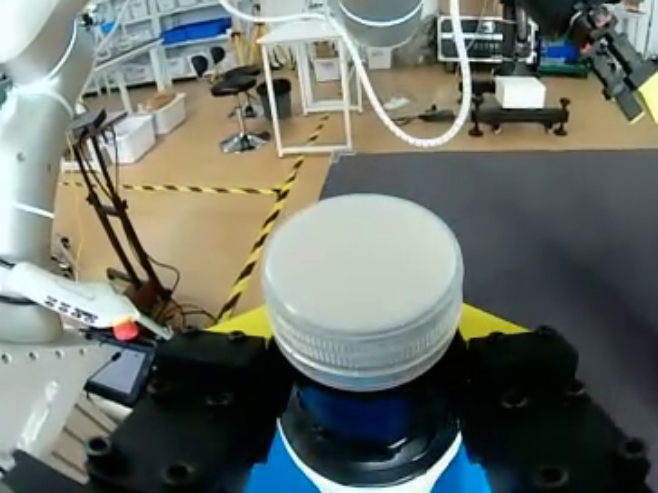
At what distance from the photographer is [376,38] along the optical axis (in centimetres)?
38.3

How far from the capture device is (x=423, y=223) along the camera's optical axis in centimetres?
9.0

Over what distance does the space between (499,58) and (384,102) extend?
44.50 inches

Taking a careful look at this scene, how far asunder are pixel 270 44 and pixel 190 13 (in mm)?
2601

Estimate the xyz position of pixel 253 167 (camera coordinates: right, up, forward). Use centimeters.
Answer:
(-45.0, 45.7, 220.9)

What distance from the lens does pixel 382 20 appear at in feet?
1.13

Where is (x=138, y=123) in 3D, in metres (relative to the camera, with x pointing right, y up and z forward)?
(-1.461, 0.833, 2.514)

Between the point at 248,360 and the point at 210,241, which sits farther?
the point at 210,241

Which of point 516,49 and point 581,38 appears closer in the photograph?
point 581,38

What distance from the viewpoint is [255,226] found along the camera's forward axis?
176.0cm

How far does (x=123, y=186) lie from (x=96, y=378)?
5.902 feet

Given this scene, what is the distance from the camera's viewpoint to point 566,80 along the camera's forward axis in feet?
9.61

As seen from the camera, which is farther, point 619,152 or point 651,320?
point 619,152

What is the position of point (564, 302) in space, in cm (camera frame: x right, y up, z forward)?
(22.7, -6.6, 32.6)

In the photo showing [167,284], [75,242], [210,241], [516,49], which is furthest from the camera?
[516,49]

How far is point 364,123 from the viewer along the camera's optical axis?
2.59m

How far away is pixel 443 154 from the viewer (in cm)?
57.1

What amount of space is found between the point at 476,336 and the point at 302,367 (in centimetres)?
4.9

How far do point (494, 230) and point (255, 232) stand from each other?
1.42 m

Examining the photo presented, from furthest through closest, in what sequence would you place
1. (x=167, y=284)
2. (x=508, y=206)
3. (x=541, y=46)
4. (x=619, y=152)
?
(x=541, y=46) → (x=167, y=284) → (x=619, y=152) → (x=508, y=206)

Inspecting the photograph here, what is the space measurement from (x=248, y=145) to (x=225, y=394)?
2498 mm

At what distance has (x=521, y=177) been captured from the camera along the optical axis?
1.621 feet

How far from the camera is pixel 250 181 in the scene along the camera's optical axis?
2090 millimetres
